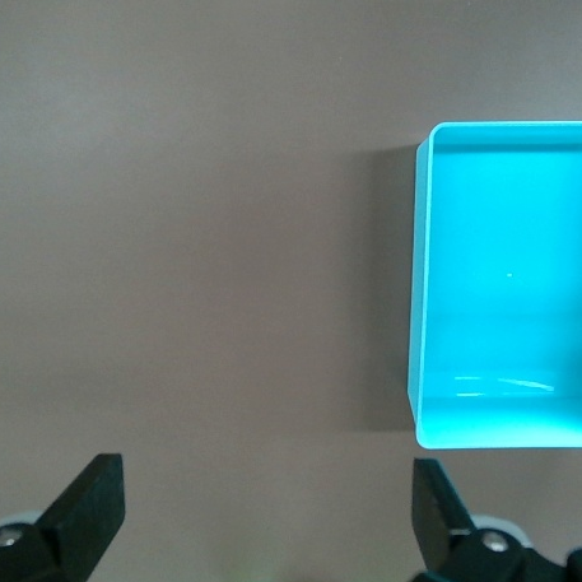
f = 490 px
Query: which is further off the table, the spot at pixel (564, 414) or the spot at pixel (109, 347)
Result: spot at pixel (564, 414)
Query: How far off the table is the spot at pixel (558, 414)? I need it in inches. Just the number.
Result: 1.4
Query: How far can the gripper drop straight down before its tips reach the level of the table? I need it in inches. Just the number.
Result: 16.3
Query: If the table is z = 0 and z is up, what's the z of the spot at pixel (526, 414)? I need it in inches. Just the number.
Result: 1.5
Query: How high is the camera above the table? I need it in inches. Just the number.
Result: 22.1
